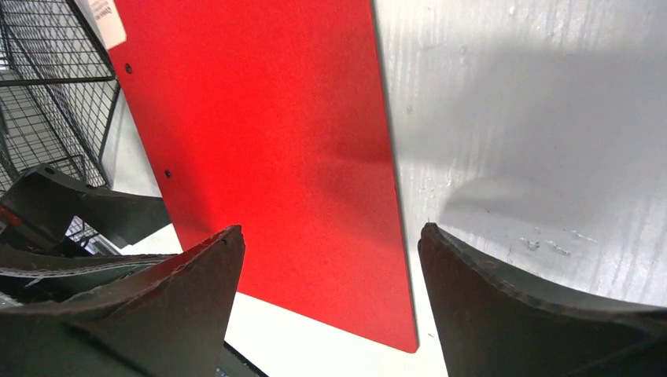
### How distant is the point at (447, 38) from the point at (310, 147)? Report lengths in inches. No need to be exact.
3

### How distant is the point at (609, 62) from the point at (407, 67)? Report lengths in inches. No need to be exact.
3

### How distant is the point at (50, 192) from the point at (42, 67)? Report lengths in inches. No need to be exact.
11

